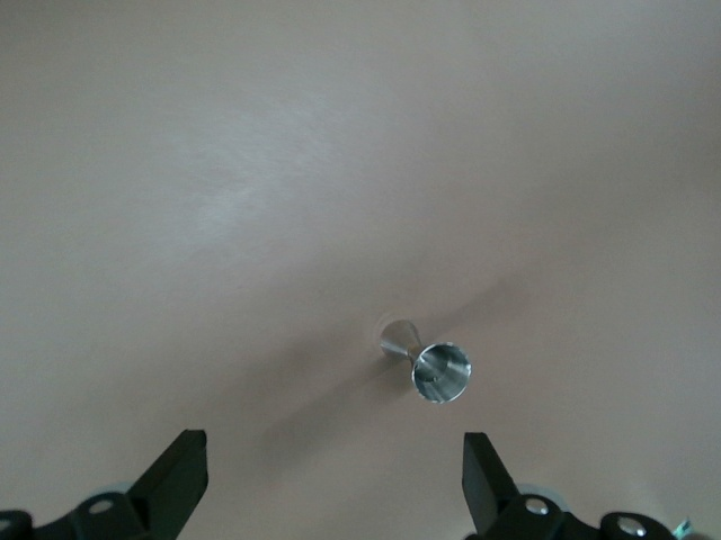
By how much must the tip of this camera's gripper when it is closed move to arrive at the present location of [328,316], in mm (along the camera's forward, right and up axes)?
(264, -25, 21)

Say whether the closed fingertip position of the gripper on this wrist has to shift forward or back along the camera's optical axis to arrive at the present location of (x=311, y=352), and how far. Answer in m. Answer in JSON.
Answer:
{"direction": "forward", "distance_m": 0.264}

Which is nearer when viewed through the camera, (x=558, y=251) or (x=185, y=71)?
(x=185, y=71)

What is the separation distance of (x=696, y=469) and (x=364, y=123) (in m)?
0.586

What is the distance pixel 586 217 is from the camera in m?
0.478

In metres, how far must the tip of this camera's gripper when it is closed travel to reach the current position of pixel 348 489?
0.328

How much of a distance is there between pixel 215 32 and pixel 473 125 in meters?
0.257

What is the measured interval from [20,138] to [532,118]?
0.473 m

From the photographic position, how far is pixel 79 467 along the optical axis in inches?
15.45

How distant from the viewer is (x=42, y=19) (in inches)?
13.97

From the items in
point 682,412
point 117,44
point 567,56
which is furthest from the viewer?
point 682,412

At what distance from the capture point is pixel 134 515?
0.331 ft

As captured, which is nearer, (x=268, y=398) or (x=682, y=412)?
(x=268, y=398)

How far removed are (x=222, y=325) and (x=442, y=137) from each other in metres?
0.281

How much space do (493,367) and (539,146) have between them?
240mm

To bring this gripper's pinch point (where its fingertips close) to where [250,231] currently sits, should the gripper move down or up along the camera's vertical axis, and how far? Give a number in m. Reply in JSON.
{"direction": "up", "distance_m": 0.103}

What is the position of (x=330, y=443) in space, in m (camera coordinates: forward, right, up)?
(0.441, -0.034, -0.172)

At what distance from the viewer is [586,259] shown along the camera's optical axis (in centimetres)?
48.3

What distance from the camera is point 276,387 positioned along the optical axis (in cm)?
42.4

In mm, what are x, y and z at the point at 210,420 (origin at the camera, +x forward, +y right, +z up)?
(413, -147, -139)

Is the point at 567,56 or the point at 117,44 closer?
the point at 117,44

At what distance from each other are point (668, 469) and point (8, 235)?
0.750 m

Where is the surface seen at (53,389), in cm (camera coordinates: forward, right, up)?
(38.2, -27.5, -10.2)

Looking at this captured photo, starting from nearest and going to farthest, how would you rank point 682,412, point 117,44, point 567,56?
1. point 117,44
2. point 567,56
3. point 682,412

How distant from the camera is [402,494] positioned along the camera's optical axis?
0.463 meters

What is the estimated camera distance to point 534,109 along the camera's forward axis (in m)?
0.453

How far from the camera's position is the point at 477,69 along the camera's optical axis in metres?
0.436
